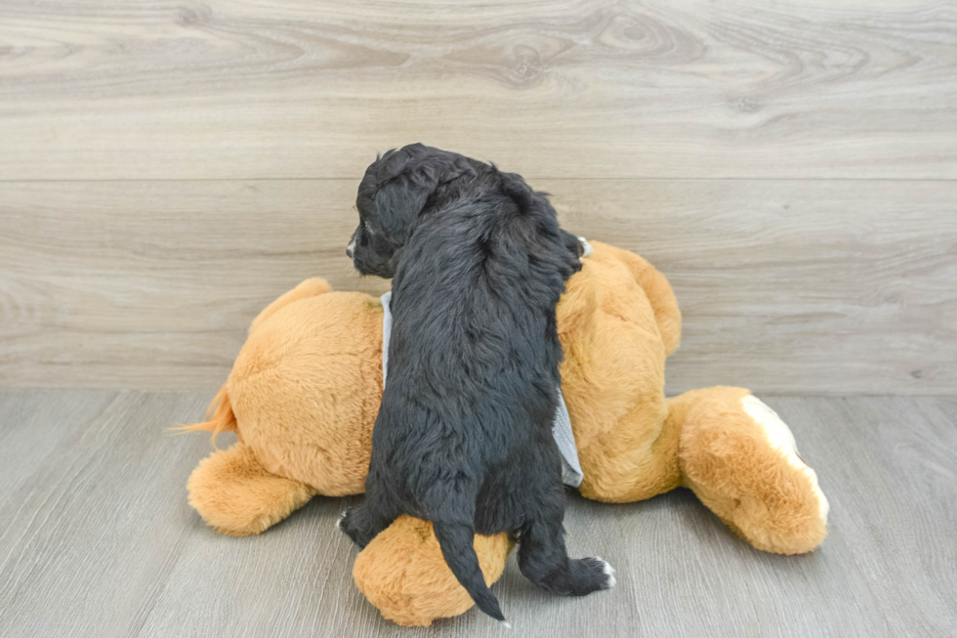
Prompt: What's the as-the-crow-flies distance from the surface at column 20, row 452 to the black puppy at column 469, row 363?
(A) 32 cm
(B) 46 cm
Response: B

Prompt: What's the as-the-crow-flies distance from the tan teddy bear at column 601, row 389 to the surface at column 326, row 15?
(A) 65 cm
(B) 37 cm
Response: B

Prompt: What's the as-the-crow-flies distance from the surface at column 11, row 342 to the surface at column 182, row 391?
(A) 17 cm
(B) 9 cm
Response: A

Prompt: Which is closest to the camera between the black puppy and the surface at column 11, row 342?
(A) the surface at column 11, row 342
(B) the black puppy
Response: B

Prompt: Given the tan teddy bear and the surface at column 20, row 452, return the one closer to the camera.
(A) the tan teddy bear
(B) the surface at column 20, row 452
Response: A

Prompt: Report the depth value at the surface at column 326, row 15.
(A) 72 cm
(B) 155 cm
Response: A

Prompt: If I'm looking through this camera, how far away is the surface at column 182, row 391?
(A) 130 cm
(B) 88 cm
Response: B

